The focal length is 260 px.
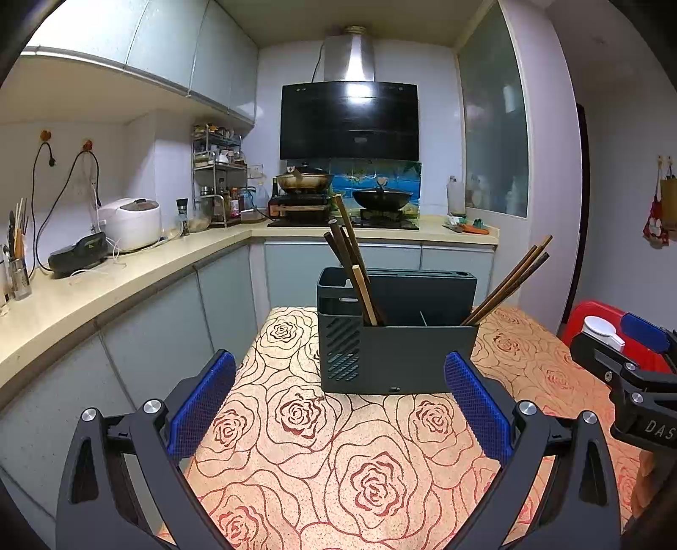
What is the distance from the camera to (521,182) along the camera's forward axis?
2.736 feet

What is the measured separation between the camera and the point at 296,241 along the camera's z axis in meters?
1.19

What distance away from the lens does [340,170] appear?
157.9 cm

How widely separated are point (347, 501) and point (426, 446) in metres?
0.12

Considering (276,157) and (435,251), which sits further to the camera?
(276,157)

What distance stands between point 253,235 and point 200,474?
1.11m

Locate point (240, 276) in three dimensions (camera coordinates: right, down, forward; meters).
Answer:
(-0.445, -0.021, 1.141)

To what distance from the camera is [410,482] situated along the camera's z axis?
204 millimetres

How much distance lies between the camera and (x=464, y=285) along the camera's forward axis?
1.063 feet

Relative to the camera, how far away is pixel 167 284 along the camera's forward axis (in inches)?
25.06

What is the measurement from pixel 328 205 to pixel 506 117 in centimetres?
104.5

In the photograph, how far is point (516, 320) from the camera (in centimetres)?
53.1

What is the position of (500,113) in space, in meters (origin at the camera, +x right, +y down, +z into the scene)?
(0.790, -0.814, 0.887)

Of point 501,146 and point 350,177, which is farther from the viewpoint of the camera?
point 350,177

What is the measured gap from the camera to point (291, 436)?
0.27 meters

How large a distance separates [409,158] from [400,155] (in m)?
0.06

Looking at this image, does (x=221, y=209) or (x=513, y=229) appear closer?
(x=513, y=229)
